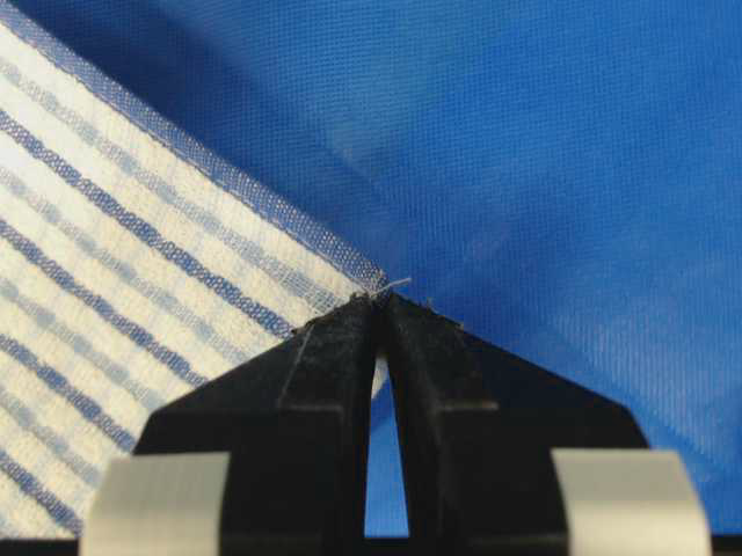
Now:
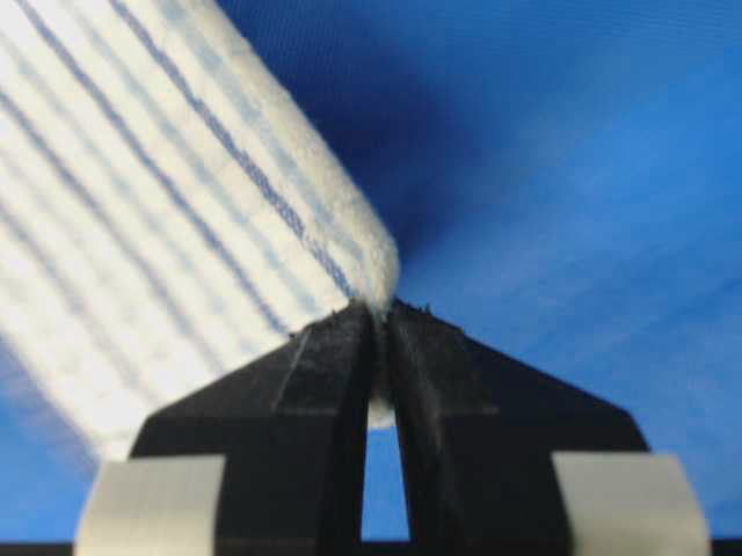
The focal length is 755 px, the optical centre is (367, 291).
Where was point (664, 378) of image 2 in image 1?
out of view
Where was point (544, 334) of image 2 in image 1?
out of view
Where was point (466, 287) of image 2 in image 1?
out of view
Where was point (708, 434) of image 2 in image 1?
out of view
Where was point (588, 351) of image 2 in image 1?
out of view
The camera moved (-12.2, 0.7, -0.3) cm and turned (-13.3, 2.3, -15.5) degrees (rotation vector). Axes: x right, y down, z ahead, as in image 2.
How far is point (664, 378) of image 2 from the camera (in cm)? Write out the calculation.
Same point in image 1: out of view, so can't triangulate
Depth by eye ≈ 22.8 cm
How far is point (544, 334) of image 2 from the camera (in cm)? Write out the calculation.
Same point in image 1: out of view, so can't triangulate
Depth by eye ≈ 22.6 cm
